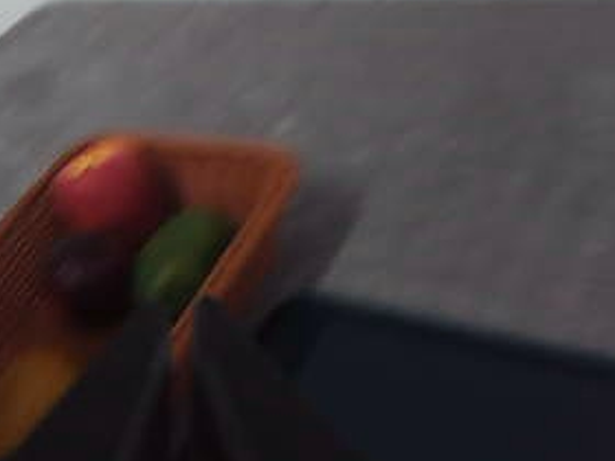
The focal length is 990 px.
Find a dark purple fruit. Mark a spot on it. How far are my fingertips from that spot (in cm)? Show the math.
Where the fingertips would meet: at (183, 333), depth ~ 12.3 cm
Dark purple fruit: at (93, 264), depth ~ 59.7 cm
Forward = object depth - fingertip depth = 59.7 - 12.3 = 47.4 cm
Right of the fingertips ~ -5.1 cm
Down from the fingertips ~ 7.2 cm
Straight-line distance = sqrt(forward**2 + right**2 + down**2) = sqrt(47.4**2 + (-5.1)**2 + 7.2**2) = 48.2 cm
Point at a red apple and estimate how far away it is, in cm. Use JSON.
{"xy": [110, 187], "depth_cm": 64.2}
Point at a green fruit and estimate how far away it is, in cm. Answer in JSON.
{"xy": [174, 262], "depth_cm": 58.1}
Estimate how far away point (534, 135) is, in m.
0.663
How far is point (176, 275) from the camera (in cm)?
57.7
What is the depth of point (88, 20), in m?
1.048
